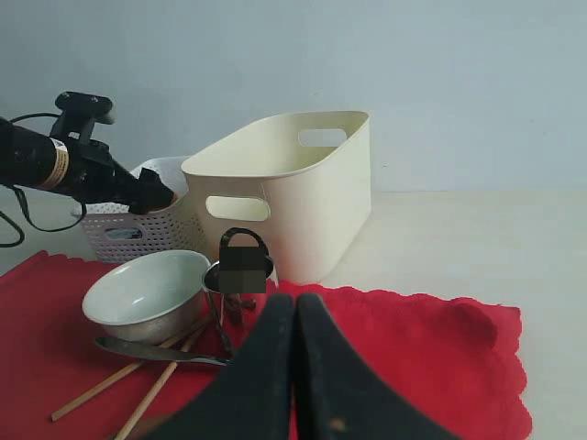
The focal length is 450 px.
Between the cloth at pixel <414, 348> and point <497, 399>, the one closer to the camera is point <497, 399>.
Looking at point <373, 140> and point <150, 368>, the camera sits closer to point <150, 368>.
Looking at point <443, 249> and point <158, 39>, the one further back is point <158, 39>.
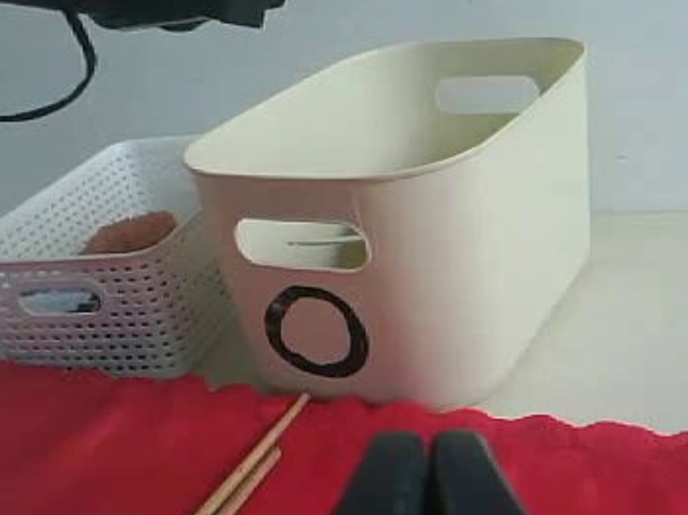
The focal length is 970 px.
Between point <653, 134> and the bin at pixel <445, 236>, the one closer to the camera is the bin at pixel <445, 236>.
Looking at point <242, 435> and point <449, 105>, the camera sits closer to point <242, 435>.
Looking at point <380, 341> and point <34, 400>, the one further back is point <34, 400>.
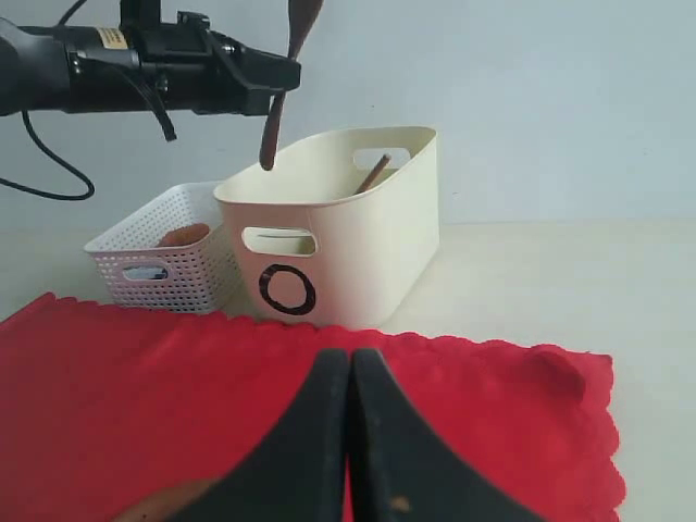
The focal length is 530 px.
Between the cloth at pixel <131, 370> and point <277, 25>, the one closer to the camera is the cloth at pixel <131, 370>.
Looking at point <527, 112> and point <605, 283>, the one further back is point <527, 112>.
